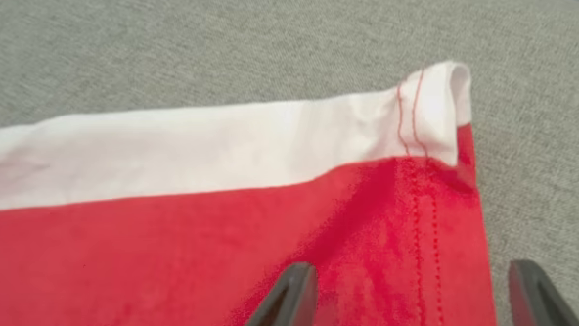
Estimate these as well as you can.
Question: From this vantage point, how far off is the spot at pixel (38, 248)?
Answer: roughly 16 cm

Question: closest to cam between the spot at pixel (324, 67) and the spot at pixel (342, 299)?
Answer: the spot at pixel (342, 299)

Question: Okay, the spot at pixel (97, 59) versus the spot at pixel (242, 299): which one's closer to the camera?
Answer: the spot at pixel (242, 299)

Question: Need the farther of the spot at pixel (82, 324) and the spot at pixel (127, 190) from the camera.
Answer: the spot at pixel (127, 190)

